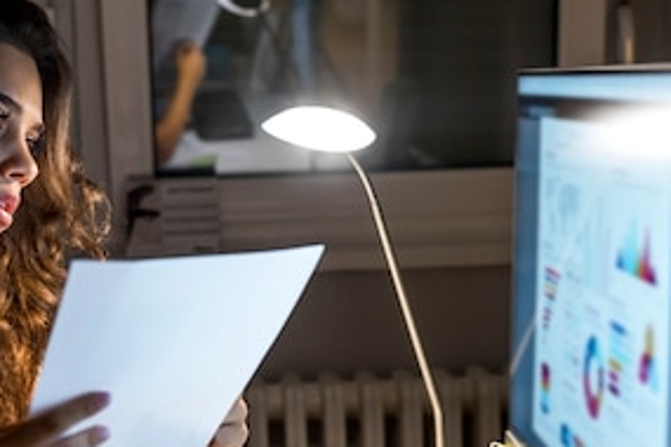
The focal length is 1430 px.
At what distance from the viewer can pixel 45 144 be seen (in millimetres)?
1556

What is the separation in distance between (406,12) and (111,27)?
0.55 m

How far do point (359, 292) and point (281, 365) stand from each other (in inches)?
8.0

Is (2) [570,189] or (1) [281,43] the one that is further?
(1) [281,43]

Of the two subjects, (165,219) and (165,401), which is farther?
(165,219)

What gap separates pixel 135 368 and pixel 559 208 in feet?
1.35

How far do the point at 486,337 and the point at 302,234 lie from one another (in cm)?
41

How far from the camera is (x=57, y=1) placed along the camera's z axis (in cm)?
258

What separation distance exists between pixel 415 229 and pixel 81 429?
5.54 ft

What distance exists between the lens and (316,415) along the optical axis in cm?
259

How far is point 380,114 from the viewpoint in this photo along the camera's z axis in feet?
8.86

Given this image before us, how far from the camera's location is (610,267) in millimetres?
1064

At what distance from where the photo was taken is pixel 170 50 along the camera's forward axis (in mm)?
2653

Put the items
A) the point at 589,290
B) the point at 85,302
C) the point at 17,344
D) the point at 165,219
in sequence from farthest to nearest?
the point at 165,219, the point at 17,344, the point at 589,290, the point at 85,302

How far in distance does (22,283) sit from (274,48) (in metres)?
1.16

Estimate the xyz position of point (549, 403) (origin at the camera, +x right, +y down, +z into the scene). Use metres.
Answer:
(0.19, 0.16, 1.30)

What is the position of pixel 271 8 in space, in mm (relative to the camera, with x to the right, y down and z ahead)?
(-118, -398, 2654)

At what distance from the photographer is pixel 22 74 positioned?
1406 mm

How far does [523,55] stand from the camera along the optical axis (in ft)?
8.95

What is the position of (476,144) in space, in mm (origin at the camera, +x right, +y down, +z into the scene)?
(265, -148, 2734)

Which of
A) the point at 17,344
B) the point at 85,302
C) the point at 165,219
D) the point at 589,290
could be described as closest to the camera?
the point at 85,302

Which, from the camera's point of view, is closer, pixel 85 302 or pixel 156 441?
pixel 85 302

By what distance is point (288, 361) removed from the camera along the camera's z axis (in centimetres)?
271
